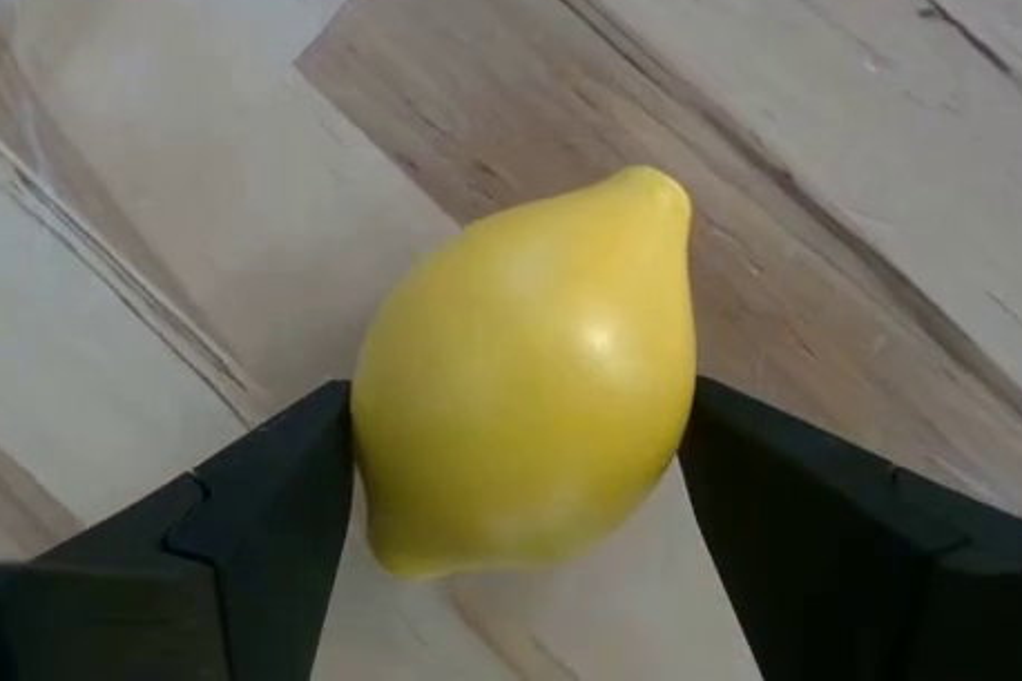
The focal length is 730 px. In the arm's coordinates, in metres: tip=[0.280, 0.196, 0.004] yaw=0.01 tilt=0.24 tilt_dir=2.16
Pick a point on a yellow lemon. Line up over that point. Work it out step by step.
Yellow lemon: pixel (527, 373)
Where the gripper would land: (531, 403)
Error right in the picture ≈ 0.000 m
Error up in the picture ≈ 0.010 m
Picture right, in the arm's axes = (cos(yaw), sin(yaw)) = (cos(0.01), sin(0.01)) = (1.000, 0.010)
Picture up, in the arm's axes = (-sin(yaw), cos(yaw)) = (-0.010, 1.000)
Move = error right * picture right + error up * picture up = 0.000 * (1.000, 0.010) + 0.010 * (-0.010, 1.000) = (0.000, 0.010) m
New position = tip + move = (0.280, 0.196) + (0.000, 0.010) = (0.280, 0.206) m
Distance to move = sqrt(0.000^2 + 0.010^2) = 0.010 m
Lined up already (within 0.02 m)? 0.010 < 0.02, so yes
